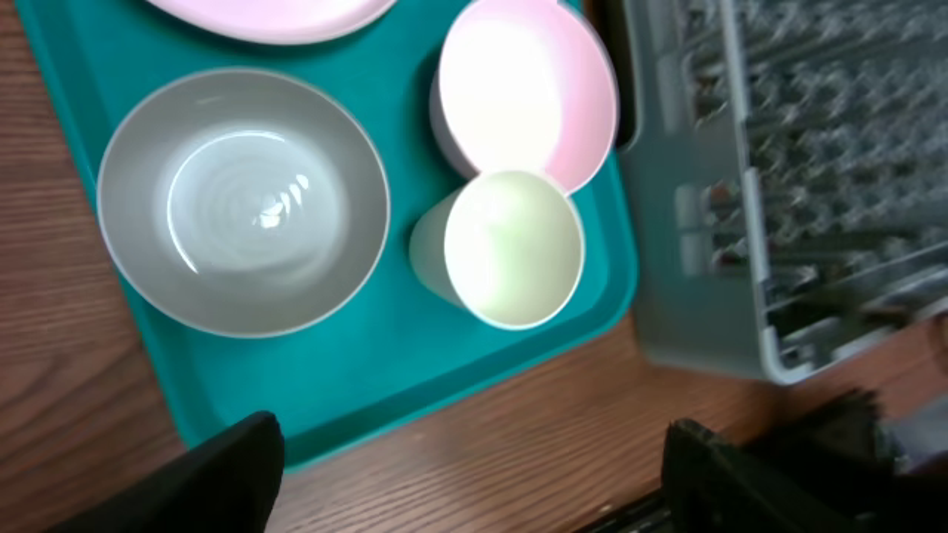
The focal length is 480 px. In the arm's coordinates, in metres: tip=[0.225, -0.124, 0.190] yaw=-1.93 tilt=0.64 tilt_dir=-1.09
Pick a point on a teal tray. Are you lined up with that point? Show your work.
Teal tray: pixel (353, 376)
Going straight down, the gripper lands at: (319, 328)
Offset right in the image ≈ 0.019 m
Offset up in the image ≈ -0.029 m
Image right, in the arm's axes = (cos(yaw), sin(yaw)) = (cos(-1.93), sin(-1.93)) = (-0.352, -0.936)
Image up, in the arm's axes = (-sin(yaw), cos(yaw)) = (0.936, -0.352)
Move = offset right × image right + offset up × image up = 0.019 × (-0.352, -0.936) + (-0.029) × (0.936, -0.352) = (-0.034, -0.008) m
Target = tip + move = (0.225, -0.124) + (-0.034, -0.008) = (0.191, -0.132) m
Distance to move = √((-0.034)² + (-0.008)²) = 0.035 m
Lined up (within 0.02 m)? 0.035 ≥ 0.02, so no
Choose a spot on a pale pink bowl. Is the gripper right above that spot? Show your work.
Pale pink bowl: pixel (525, 94)
Going straight down, the gripper lands at: (319, 328)
Offset right in the image ≈ 0.130 m
Offset up in the image ≈ 0.152 m
Image right, in the arm's axes = (cos(yaw), sin(yaw)) = (cos(-1.93), sin(-1.93)) = (-0.352, -0.936)
Image up, in the arm's axes = (-sin(yaw), cos(yaw)) = (0.936, -0.352)
Move = offset right × image right + offset up × image up = 0.130 × (-0.352, -0.936) + 0.152 × (0.936, -0.352) = (0.097, -0.175) m
Target = tip + move = (0.225, -0.124) + (0.097, -0.175) = (0.322, -0.299) m
Distance to move = √(0.097² + (-0.175)²) = 0.200 m
Lined up (within 0.02 m)? 0.200 ≥ 0.02, so no
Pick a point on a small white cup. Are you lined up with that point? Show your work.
Small white cup: pixel (498, 242)
Going straight down, the gripper lands at: (319, 328)
Offset right in the image ≈ 0.103 m
Offset up in the image ≈ 0.050 m
Image right, in the arm's axes = (cos(yaw), sin(yaw)) = (cos(-1.93), sin(-1.93)) = (-0.352, -0.936)
Image up, in the arm's axes = (-sin(yaw), cos(yaw)) = (0.936, -0.352)
Move = offset right × image right + offset up × image up = 0.103 × (-0.352, -0.936) + 0.050 × (0.936, -0.352) = (0.011, -0.114) m
Target = tip + move = (0.225, -0.124) + (0.011, -0.114) = (0.236, -0.238) m
Distance to move = √(0.011² + (-0.114)²) = 0.115 m
Lined up (within 0.02 m)? 0.115 ≥ 0.02, so no
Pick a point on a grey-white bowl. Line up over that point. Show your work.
Grey-white bowl: pixel (245, 187)
Going straight down, the gripper lands at: (319, 328)
Offset right in the image ≈ -0.039 m
Offset up in the image ≈ 0.076 m
Image right, in the arm's axes = (cos(yaw), sin(yaw)) = (cos(-1.93), sin(-1.93)) = (-0.352, -0.936)
Image up, in the arm's axes = (-sin(yaw), cos(yaw)) = (0.936, -0.352)
Move = offset right × image right + offset up × image up = -0.039 × (-0.352, -0.936) + 0.076 × (0.936, -0.352) = (0.085, 0.010) m
Target = tip + move = (0.225, -0.124) + (0.085, 0.010) = (0.310, -0.114) m
Distance to move = √(0.085² + 0.010²) = 0.086 m
Lined up already (within 0.02 m)? 0.086 ≥ 0.02, so no
